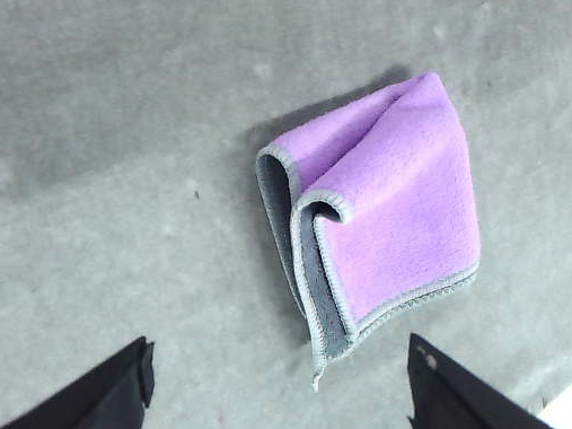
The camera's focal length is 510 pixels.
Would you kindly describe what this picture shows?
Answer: The picture shows a soft purple cloth with grey stitched edges, folded over on a mottled grey surface, with dark gripper tips visible at the lower edge.
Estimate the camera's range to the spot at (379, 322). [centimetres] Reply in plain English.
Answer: In camera coordinates, the spot at (379, 322) has a depth of 29.0 cm.
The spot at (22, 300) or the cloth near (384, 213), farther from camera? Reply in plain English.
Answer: Of the spot at (22, 300) and the cloth near (384, 213), the one farther from the camera is the cloth near (384, 213).
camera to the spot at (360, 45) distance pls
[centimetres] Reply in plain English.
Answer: The estimated depth of the spot at (360, 45) from the camera is 29.0 cm.
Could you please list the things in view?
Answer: A folded purple cloth with grey edging is lying on a grey surface, with two dark gripper fingers at the bottom of the photo.
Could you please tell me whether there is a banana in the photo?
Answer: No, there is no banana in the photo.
